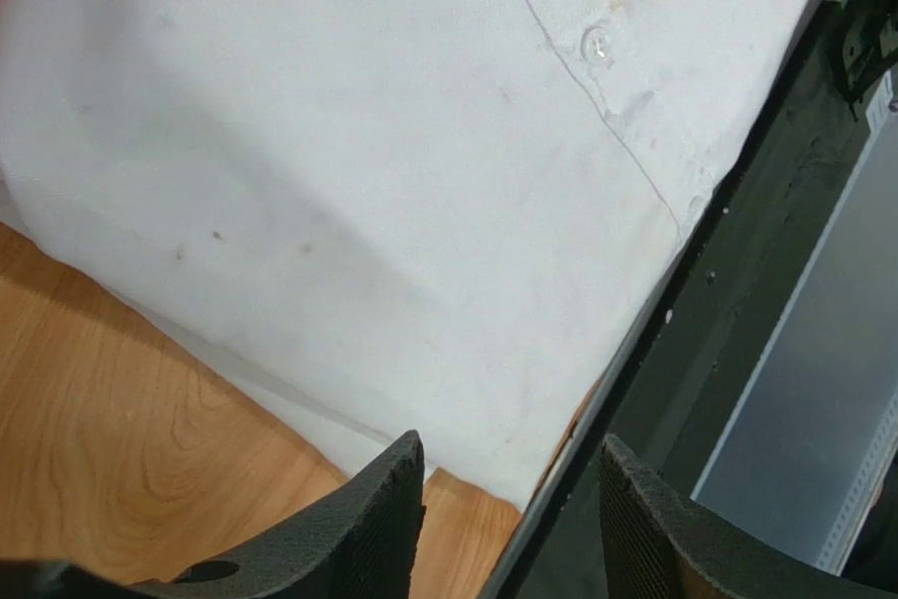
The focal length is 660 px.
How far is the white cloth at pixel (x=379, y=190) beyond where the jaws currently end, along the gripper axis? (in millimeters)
roughly 73 millimeters
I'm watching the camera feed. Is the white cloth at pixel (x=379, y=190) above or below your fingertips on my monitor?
above
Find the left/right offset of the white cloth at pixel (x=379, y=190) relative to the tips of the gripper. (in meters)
0.037 meters left
